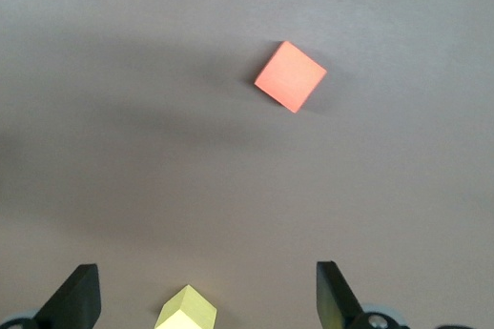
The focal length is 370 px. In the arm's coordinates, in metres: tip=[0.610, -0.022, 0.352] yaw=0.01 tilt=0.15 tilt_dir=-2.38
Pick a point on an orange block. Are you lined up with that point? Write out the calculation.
Orange block: at (291, 74)
Going straight down, the gripper lands at: (251, 121)
Error right in the picture: about 0.051 m
Error up in the picture: about 0.066 m
Picture right, in the arm's axes = (cos(yaw), sin(yaw)) = (cos(0.01), sin(0.01)) = (1.000, 0.010)
Picture up, in the arm's axes = (-sin(yaw), cos(yaw)) = (-0.010, 1.000)
Move = error right * picture right + error up * picture up = 0.051 * (1.000, 0.010) + 0.066 * (-0.010, 1.000) = (0.050, 0.067) m
Target = tip + move = (0.610, -0.022) + (0.050, 0.067) = (0.660, 0.045) m
Distance to move = sqrt(0.050^2 + 0.067^2) = 0.084 m
Lined up (within 0.02 m)? 0.084 >= 0.02, so no
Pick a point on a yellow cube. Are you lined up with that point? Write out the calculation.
Yellow cube: at (187, 318)
Going straight down, the gripper lands at: (251, 121)
Error right in the picture: about -0.088 m
Error up in the picture: about -0.273 m
Picture right, in the arm's axes = (cos(yaw), sin(yaw)) = (cos(0.01), sin(0.01)) = (1.000, 0.010)
Picture up, in the arm's axes = (-sin(yaw), cos(yaw)) = (-0.010, 1.000)
Move = error right * picture right + error up * picture up = -0.088 * (1.000, 0.010) + (-0.273) * (-0.010, 1.000) = (-0.085, -0.274) m
Target = tip + move = (0.610, -0.022) + (-0.085, -0.274) = (0.525, -0.296) m
Distance to move = sqrt((-0.085)^2 + (-0.274)^2) = 0.287 m
Lined up (within 0.02 m)? 0.287 >= 0.02, so no
